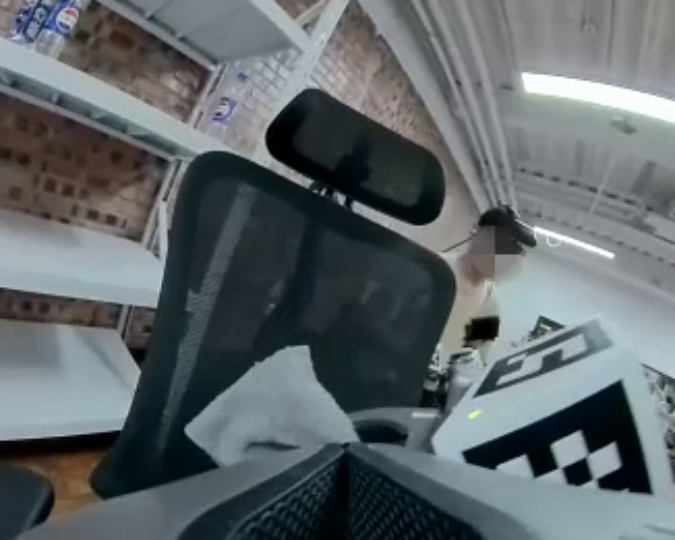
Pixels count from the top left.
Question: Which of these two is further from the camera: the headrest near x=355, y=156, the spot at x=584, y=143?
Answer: spot at x=584, y=143

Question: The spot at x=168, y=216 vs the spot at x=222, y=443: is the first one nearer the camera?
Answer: nope

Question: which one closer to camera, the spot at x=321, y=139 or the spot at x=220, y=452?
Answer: spot at x=220, y=452

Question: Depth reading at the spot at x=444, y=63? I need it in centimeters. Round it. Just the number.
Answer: 217

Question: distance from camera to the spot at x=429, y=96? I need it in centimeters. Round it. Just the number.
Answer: 258

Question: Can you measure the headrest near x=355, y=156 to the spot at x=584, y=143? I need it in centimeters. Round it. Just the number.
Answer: 352

